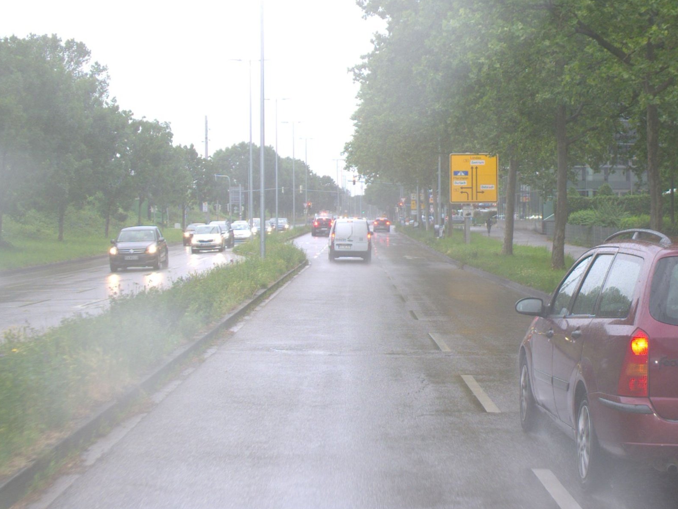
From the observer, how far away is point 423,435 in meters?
10.6

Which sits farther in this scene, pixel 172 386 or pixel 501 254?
pixel 501 254

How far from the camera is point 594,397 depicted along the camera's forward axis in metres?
7.63

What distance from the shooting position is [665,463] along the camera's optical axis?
22.8 ft

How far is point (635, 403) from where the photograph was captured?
7.18 meters

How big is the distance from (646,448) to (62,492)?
10.8 ft

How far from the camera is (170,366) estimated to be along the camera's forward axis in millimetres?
14096

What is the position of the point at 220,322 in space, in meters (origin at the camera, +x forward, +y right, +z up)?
(19.78, -1.60, -0.90)

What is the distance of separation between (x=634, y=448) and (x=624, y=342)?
52cm

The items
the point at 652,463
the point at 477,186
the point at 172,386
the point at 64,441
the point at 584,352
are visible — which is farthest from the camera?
the point at 477,186

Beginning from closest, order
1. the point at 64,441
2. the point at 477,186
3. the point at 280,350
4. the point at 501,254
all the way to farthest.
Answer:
the point at 64,441 < the point at 280,350 < the point at 501,254 < the point at 477,186

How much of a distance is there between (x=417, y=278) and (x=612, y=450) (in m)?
71.0

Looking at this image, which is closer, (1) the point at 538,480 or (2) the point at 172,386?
(1) the point at 538,480

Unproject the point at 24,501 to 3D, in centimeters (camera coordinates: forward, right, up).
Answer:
(779, -167, -130)

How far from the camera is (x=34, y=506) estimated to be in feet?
25.8

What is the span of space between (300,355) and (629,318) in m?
10.1

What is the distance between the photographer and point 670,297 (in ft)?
23.4

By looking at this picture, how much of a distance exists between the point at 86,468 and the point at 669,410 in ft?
12.5

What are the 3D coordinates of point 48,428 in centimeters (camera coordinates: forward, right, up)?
(942, -186, -111)

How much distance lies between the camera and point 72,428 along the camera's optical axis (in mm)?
9581

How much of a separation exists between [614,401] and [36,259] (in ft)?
170

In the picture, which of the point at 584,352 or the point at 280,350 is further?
the point at 280,350

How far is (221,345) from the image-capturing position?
1784cm
